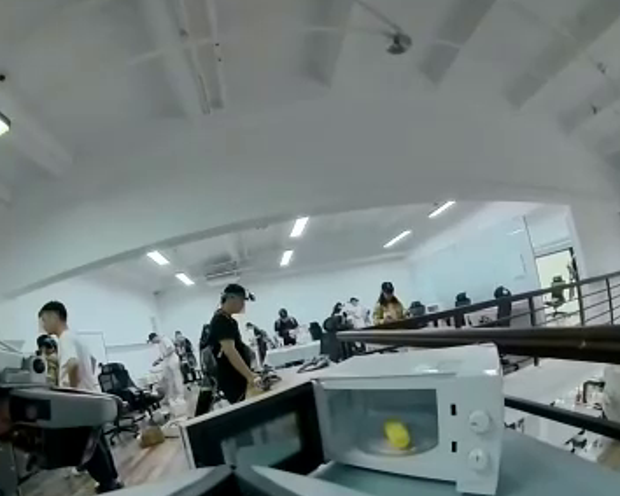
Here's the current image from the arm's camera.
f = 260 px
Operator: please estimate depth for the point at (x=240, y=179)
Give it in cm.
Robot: roughly 232.9cm
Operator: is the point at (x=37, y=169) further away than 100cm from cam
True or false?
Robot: true
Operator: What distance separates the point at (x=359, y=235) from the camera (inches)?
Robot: roughly 216.8in
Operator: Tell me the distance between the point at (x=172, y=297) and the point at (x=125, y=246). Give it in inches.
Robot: roughly 111.7in
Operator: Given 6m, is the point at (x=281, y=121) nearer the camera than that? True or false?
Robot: true
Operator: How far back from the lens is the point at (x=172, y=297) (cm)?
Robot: roughly 449.0cm
